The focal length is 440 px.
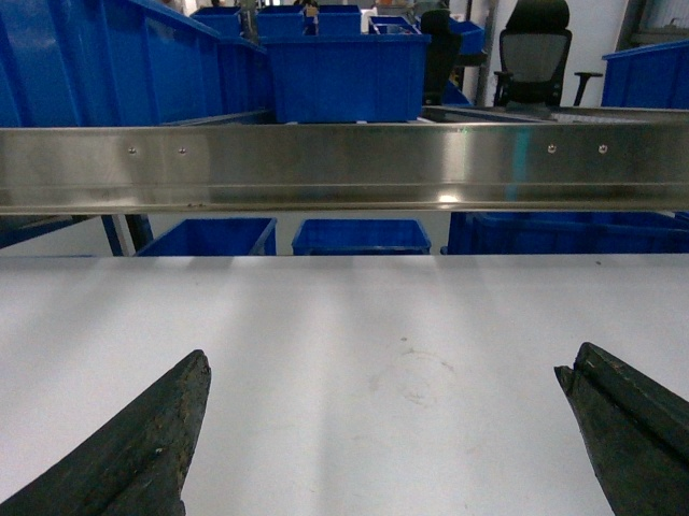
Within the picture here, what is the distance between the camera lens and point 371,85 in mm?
922

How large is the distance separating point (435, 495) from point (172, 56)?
0.673 metres

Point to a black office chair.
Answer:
(535, 55)

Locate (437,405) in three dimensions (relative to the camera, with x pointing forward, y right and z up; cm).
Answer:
(36.1, 6.7, -11.5)

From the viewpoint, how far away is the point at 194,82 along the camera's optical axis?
2.390 feet

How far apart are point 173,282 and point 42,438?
226 millimetres

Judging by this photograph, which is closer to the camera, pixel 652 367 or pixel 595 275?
pixel 652 367

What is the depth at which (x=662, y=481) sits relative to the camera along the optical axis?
0.250ft

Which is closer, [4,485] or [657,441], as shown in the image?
[657,441]

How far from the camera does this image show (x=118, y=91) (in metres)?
0.493

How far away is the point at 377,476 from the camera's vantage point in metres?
0.305

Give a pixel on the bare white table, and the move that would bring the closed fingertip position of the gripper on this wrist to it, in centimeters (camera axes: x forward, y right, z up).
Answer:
(345, 324), offset (35.7, -2.1, -3.6)

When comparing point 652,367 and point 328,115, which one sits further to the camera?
point 328,115

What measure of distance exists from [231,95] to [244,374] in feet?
2.315

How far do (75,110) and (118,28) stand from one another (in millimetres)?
117

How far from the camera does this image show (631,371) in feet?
0.281

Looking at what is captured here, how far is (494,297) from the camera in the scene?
50.4cm

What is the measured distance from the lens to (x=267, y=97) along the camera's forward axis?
98.2 cm

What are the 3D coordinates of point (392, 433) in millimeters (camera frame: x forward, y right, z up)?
(337, 27, -129)
